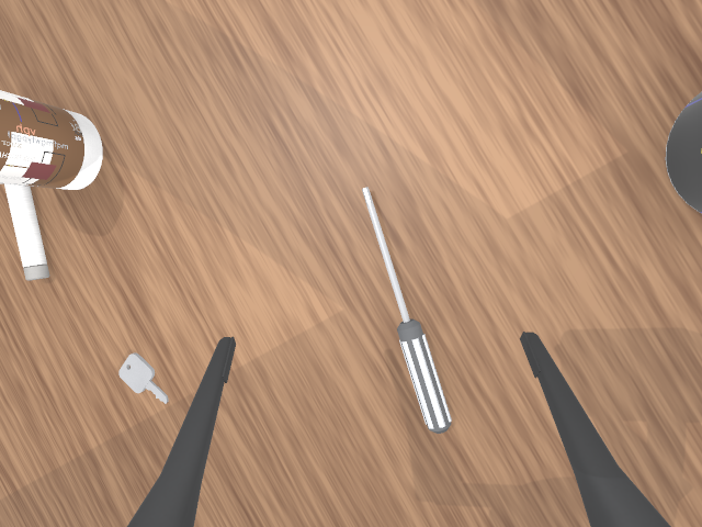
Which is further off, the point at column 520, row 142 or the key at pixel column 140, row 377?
the key at pixel column 140, row 377
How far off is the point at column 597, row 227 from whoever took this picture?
I'd estimate 8.5 inches.
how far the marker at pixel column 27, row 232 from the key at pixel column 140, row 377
Around 5.5 inches.
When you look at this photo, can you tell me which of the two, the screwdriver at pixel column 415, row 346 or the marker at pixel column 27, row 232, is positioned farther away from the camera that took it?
The farther one is the marker.
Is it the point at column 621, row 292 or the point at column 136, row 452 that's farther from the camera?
That's the point at column 136, row 452.
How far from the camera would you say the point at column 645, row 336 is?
That's 8.5 inches.
